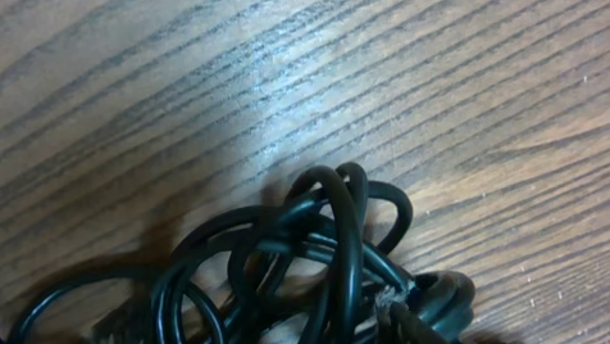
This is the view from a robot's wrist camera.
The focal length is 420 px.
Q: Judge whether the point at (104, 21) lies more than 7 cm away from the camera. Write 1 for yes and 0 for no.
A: 1
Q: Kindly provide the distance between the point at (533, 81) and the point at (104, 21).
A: 15.8 cm
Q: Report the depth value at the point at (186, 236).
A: 13.1 cm
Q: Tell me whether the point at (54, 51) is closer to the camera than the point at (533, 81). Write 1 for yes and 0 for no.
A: 1
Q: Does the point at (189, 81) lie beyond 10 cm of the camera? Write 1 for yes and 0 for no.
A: 1
